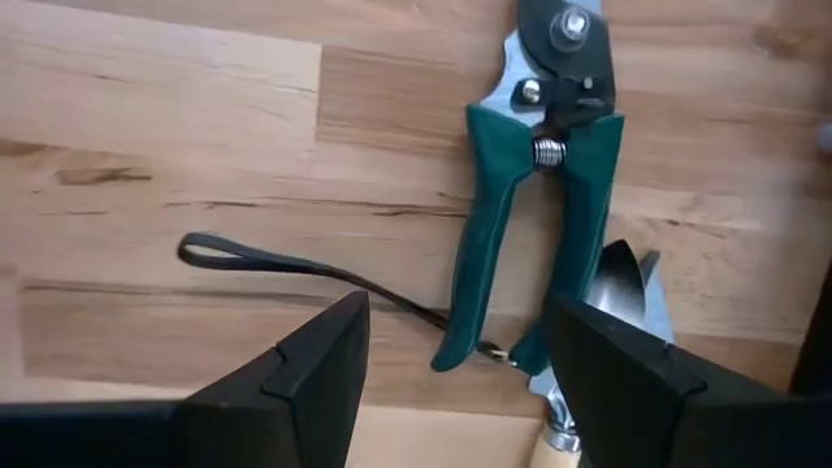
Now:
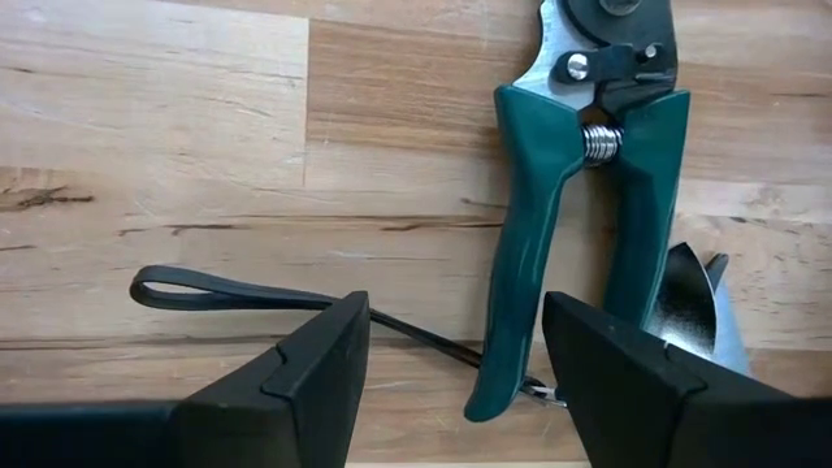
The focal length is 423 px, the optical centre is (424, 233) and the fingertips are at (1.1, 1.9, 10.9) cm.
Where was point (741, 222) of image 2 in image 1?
[674, 225]
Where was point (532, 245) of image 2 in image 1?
[487, 233]
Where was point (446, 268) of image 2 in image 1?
[422, 248]
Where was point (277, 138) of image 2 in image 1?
[292, 137]
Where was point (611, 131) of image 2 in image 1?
[558, 145]
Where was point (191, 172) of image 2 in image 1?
[224, 161]
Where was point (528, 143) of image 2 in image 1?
[488, 152]
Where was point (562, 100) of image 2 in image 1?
[518, 118]
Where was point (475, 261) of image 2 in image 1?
[445, 244]
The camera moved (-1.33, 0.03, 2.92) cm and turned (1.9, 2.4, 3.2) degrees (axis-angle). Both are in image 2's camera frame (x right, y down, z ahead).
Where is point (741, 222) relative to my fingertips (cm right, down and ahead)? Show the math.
Same point in image 1: (674, 225)
Lens distortion: small
Corrected for the turn = (674, 225) rotated by (-1.9, -2.4, -3.2) degrees = (650, 226)
Shift in x = 650 - 741 = -91 px
Pixels from centre = 650 - 424 = 226 px
Depth = (focal length × move right - pixels from centre × move ahead) / shift = (423 × (-1.33) - 226 × 2.92) / (-91) = (-562.59 - 659.92) / (-91) = -1222.51 / (-91) = 13.4 cm
Right of the camera ≈ 10.2 cm
Down from the camera ≈ -0.3 cm
From the fingertips = (right, down, depth) - fingertips = (10.2, -0.3, 13.4) - (1.1, 1.9, 10.9) = (9.1, -2.2, 2.5) cm
Is that point where the fingertips would close? no
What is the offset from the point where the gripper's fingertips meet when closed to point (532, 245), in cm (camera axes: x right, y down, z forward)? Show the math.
Same point in image 1: (487, 233)
Lens distortion: small
Corrected for the turn = (487, 233) rotated by (-1.9, -2.4, -3.2) degrees = (469, 244)
Shift in x = 469 - 532 = -63 px
Pixels from centre = 469 - 424 = 45 px
Depth = (focal length × move right - pixels from centre × move ahead) / shift = (423 × (-1.33) - 45 × 2.92) / (-63) = (-562.59 - 131.4) / (-63) = -693.99 / (-63) = 11.0 cm
Right of the camera = (x - centre x) × depth / focal length = (532 - 424) × 11.0 / 423 = 2.8 cm
Down from the camera = (y - centre y) × depth / focal length = (245 - 233) × 11.0 / 423 = 0.3 cm
From the fingertips = (right, down, depth) - fingertips = (2.8, 0.3, 11.0) - (1.1, 1.9, 10.9) = (1.7, -1.6, 0.1) cm
Is that point where the fingertips would close? maybe
